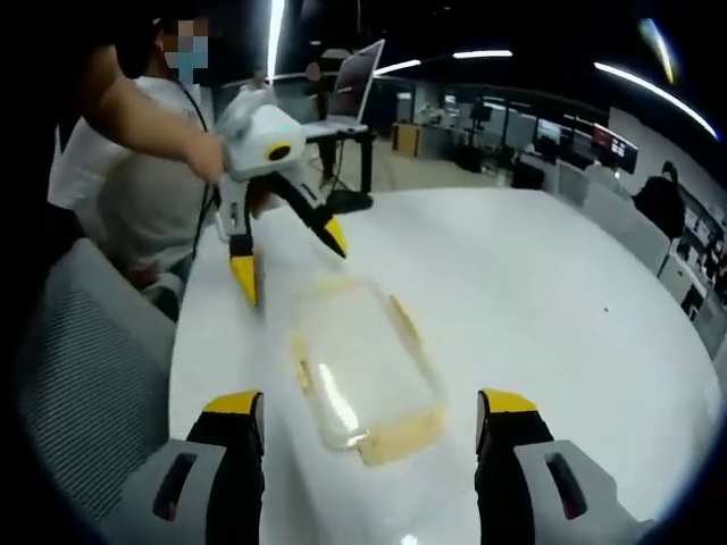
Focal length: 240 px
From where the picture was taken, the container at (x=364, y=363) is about 208 mm away.
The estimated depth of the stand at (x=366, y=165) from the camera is 707 mm.
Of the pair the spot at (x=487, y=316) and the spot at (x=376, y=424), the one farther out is the spot at (x=487, y=316).
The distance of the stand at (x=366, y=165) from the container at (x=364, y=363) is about 666 mm.
